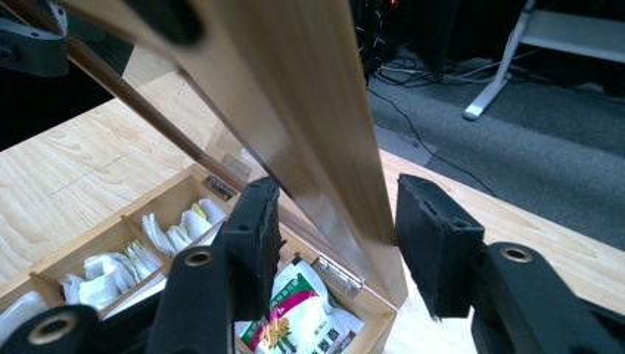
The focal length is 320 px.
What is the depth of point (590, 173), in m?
1.28
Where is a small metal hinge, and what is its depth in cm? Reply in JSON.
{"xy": [330, 272], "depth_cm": 23.1}
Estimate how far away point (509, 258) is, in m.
0.06
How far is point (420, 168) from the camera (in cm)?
40.6
